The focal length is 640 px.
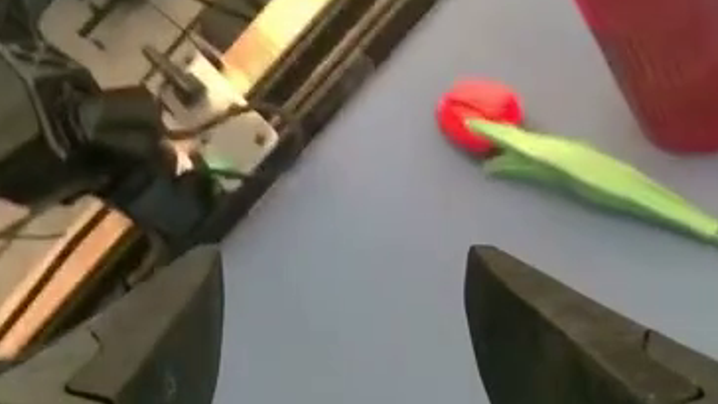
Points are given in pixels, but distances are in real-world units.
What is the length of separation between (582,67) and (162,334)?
0.31 meters

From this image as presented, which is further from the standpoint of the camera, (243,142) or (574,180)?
(243,142)

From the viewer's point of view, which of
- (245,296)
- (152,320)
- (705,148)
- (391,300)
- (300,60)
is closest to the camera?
(152,320)

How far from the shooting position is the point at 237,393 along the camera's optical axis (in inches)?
14.23

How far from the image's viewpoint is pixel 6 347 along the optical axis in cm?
49.3

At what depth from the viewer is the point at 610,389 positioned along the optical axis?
7.0cm

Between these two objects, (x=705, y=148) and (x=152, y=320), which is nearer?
(x=152, y=320)

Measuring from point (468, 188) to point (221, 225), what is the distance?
176mm

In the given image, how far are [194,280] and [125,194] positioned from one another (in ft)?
1.06

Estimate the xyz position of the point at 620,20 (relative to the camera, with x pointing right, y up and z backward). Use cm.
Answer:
(9.2, 6.5, -23.3)

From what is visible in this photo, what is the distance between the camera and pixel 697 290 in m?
0.26

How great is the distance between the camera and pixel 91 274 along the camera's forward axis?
1.559 feet

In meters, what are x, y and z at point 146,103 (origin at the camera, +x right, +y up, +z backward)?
(-0.128, 0.059, -0.368)

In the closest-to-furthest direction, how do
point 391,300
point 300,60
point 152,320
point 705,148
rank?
point 152,320, point 705,148, point 391,300, point 300,60

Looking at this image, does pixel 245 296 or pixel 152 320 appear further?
pixel 245 296

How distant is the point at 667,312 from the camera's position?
0.26 meters

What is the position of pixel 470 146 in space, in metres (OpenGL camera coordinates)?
(0.058, 0.030, -0.345)

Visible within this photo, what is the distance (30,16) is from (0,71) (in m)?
0.05

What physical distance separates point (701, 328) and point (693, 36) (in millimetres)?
107

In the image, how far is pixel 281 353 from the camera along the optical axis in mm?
358

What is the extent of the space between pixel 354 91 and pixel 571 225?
7.29 inches

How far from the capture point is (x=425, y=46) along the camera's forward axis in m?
0.41

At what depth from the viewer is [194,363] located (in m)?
0.09
